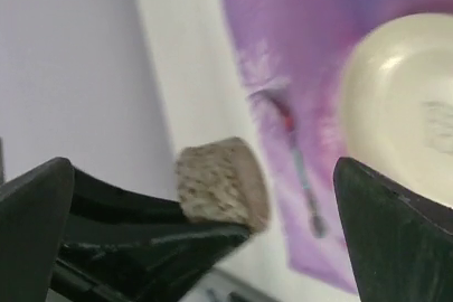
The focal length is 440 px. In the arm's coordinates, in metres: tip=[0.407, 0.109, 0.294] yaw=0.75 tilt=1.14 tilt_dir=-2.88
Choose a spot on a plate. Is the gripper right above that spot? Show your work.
Plate: pixel (449, 107)
Where the gripper would land: right of the picture
Offset right in the picture: about -0.083 m
Offset up in the picture: about -0.072 m
Picture right, in the arm's axes = (cos(yaw), sin(yaw)) = (cos(0.75), sin(0.75)) = (0.732, 0.682)
Picture up, in the arm's axes = (-sin(yaw), cos(yaw)) = (-0.682, 0.732)
Move = offset right * picture right + offset up * picture up = -0.083 * (0.732, 0.682) + (-0.072) * (-0.682, 0.732) = (-0.012, -0.109) m
Target = tip + move = (0.407, 0.109) + (-0.012, -0.109) = (0.395, 0.000) m
Distance to move = sqrt((-0.012)^2 + (-0.109)^2) = 0.110 m
Lined up (within 0.02 m)? 0.110 >= 0.02, so no
